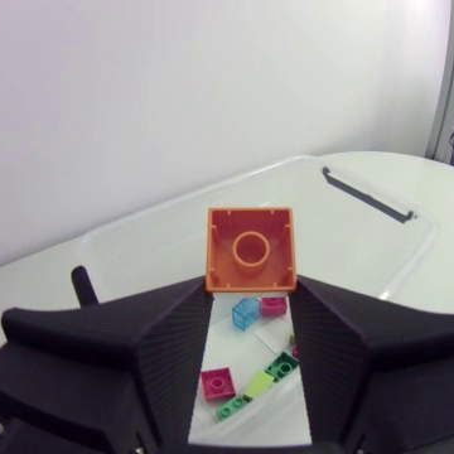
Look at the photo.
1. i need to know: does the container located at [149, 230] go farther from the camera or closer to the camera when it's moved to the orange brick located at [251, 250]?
closer
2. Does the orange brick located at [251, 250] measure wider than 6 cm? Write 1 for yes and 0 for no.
0
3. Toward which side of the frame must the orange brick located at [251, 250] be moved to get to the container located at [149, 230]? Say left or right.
left
